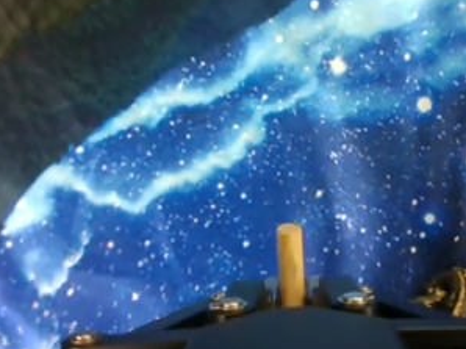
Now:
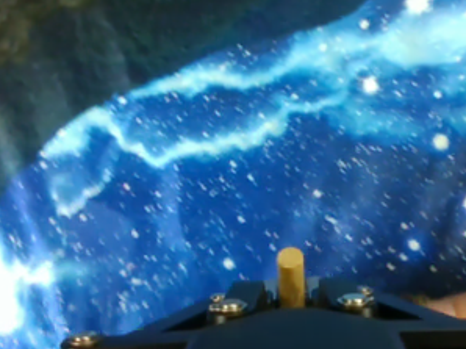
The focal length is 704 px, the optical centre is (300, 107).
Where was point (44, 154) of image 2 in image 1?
[7, 231]
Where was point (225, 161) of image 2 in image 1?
[211, 185]
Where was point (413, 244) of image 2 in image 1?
[429, 218]
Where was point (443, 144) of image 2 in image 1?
[427, 106]
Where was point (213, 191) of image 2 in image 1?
[206, 221]
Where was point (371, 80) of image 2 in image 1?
[337, 60]
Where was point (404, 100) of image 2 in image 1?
[376, 72]
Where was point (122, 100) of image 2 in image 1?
[80, 150]
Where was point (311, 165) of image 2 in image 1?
[303, 164]
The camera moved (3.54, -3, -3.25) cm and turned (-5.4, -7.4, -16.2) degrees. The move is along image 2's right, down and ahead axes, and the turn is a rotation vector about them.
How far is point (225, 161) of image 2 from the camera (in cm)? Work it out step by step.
In image 1: (211, 185)
Lens distortion: small
Without the rotation = (211, 185) rotated by (5.4, 7.4, 16.2) degrees = (293, 104)
Disparity in x = 293 - 225 = 68 px
Pixels from centre = 293 - 300 = -7 px
Depth = (focal length * move right - pixels from centre * move ahead) / disparity = (704 * 3.54 - (-7) * (-3.25)) / 68 = (2492.16 - 22.75) / 68 = 2469.41 / 68 = 36.3 cm
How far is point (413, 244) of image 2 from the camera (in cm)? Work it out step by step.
In image 1: (429, 218)
Lens distortion: small
Without the rotation = (429, 218) rotated by (5.4, 7.4, 16.2) degrees = (494, 199)
Disparity in x = 494 - 413 = 81 px
Pixels from centre = 494 - 300 = 194 px
Depth = (focal length * move right - pixels from centre * move ahead) / disparity = (704 * 3.54 - 194 * (-3.25)) / 81 = (2492.16 - (-630.5)) / 81 = 3122.66 / 81 = 38.6 cm
